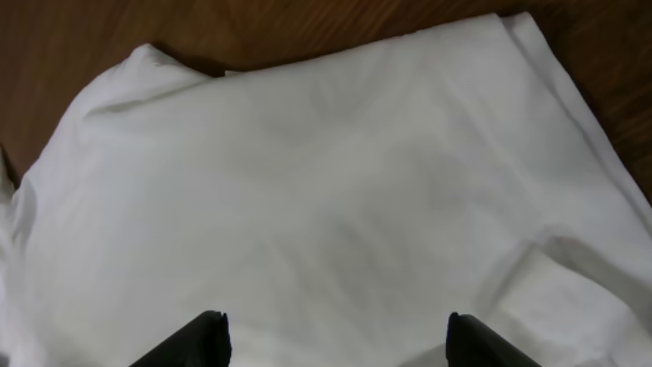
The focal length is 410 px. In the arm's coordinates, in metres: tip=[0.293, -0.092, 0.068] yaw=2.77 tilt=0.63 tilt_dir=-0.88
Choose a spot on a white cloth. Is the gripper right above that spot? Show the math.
White cloth: pixel (337, 196)
Where the gripper would land: (446, 248)
Gap right in the picture ~ -0.052 m
Gap up in the picture ~ 0.015 m
Picture right, in the arm's axes = (cos(yaw), sin(yaw)) = (cos(2.77), sin(2.77)) = (-0.932, 0.363)
Picture up, in the arm's axes = (-sin(yaw), cos(yaw)) = (-0.363, -0.932)
Move = gap right * picture right + gap up * picture up = -0.052 * (-0.932, 0.363) + 0.015 * (-0.363, -0.932) = (0.043, -0.033) m
New position = tip + move = (0.293, -0.092) + (0.043, -0.033) = (0.336, -0.125) m
Length of the move = sqrt(0.043**2 + (-0.033)**2) = 0.054 m
Lined up (within 0.02 m)? 0.054 >= 0.02, so no
